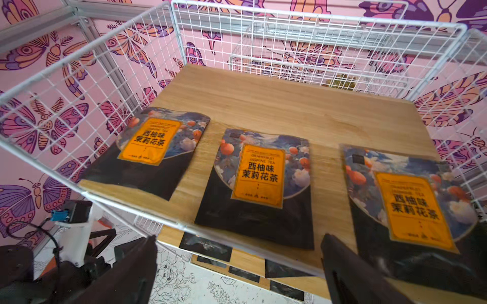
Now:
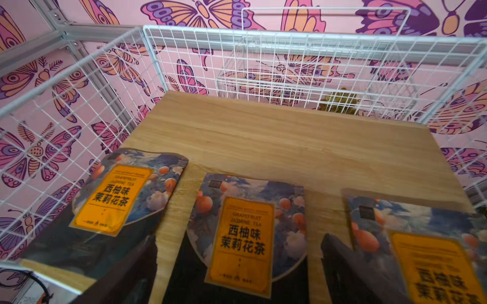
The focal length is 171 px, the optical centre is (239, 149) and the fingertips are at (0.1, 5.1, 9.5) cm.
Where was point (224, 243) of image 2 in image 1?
[245, 174]
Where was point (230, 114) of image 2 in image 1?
[244, 85]
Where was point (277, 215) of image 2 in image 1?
[287, 157]
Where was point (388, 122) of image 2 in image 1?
[381, 98]
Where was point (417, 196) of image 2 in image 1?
[399, 151]
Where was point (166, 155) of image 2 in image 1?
[191, 113]
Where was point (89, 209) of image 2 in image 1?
[132, 147]
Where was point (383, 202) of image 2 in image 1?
[371, 152]
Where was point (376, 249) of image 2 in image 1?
[363, 182]
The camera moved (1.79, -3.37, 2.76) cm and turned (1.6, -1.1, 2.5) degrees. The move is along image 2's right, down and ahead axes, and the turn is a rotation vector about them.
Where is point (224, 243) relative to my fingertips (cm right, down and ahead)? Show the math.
In image 1: (245, 174)
Lens distortion: small
Corrected for the turn = (245, 174) rotated by (-1.6, 1.1, -2.5) degrees = (250, 179)
Parallax in y = 179 - 243 = -64 px
Pixels from centre = 179 - 149 = 30 px
Depth = (focal length * move down - pixels from centre * move ahead) / parallax = (171 * (-3.37) - 30 * 2.76) / (-64) = (-576.27 - 82.8) / (-64) = -659.07 / (-64) = 10.3 cm
Right of the camera ~ -0.9 cm
Down from the camera ~ 5.3 cm
From the fingertips = (right, down, depth) - fingertips = (-0.9, 5.3, 10.3) - (0.1, 5.1, 9.5) = (-1.0, 0.2, 0.8) cm
Between the fingers? maybe
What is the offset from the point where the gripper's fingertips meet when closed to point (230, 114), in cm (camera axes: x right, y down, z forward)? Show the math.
In image 1: (244, 85)
Lens distortion: small, but non-square pixels can throw off triangulation
Estimated depth ~ 19.1 cm
Right of the camera ~ -1.0 cm
Down from the camera ~ -3.6 cm
From the fingertips = (right, down, depth) - fingertips = (-1.0, -3.6, 19.1) - (0.1, 5.1, 9.5) = (-1.1, -8.7, 9.6) cm
Between the fingers? no
